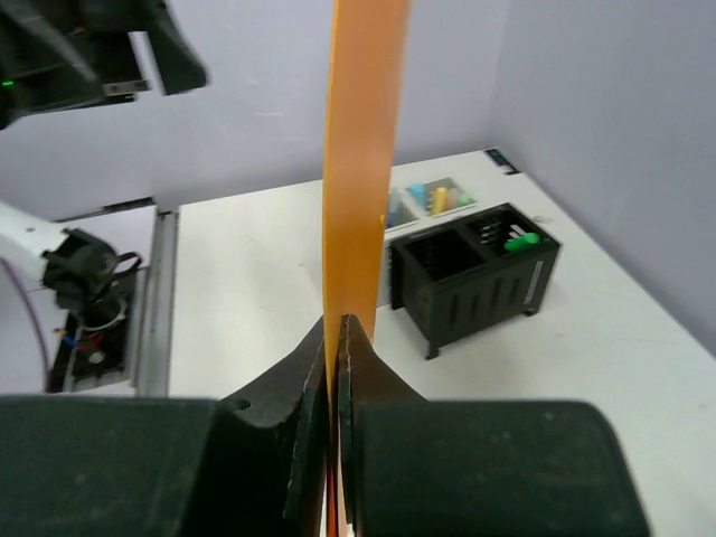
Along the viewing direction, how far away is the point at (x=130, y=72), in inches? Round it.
14
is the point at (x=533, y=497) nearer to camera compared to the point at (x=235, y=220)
Yep.
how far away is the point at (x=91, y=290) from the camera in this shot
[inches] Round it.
23
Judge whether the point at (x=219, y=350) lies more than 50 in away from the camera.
Nope.
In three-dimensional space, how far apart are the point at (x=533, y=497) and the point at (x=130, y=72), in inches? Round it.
17
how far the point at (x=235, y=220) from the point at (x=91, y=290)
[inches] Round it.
12
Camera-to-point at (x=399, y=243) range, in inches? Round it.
22
